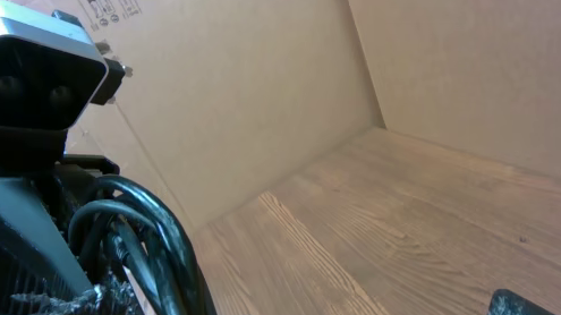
Measured from the camera, the point at (x=329, y=165) sits behind the point at (x=430, y=103) by one hundred ninety-three millimetres.
In the depth comparison of the point at (x=311, y=187) and the point at (x=414, y=246), the closer one is the point at (x=414, y=246).
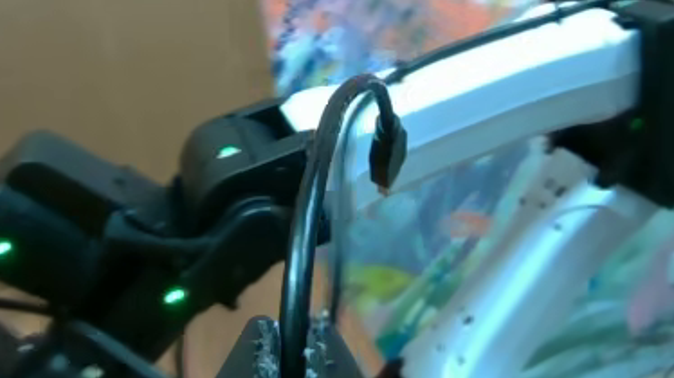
Measured from the camera, the point at (x=159, y=6) sits behind the point at (x=245, y=168) by four hundred seventy-five millimetres.
In the depth comparison of the point at (x=442, y=256) and the point at (x=350, y=344), the closer one is the point at (x=350, y=344).
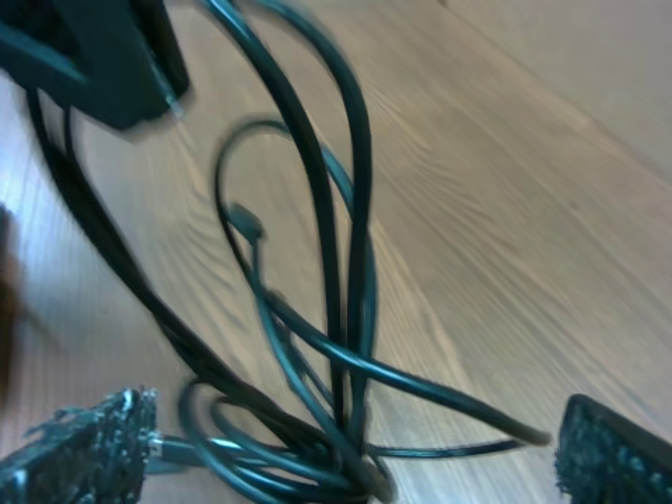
Measured from the camera, the point at (x=165, y=289) sits behind the point at (x=28, y=417) by seventy-eight millimetres.
In the depth comparison of the point at (x=91, y=45) and the point at (x=21, y=255), the closer one is the point at (x=91, y=45).
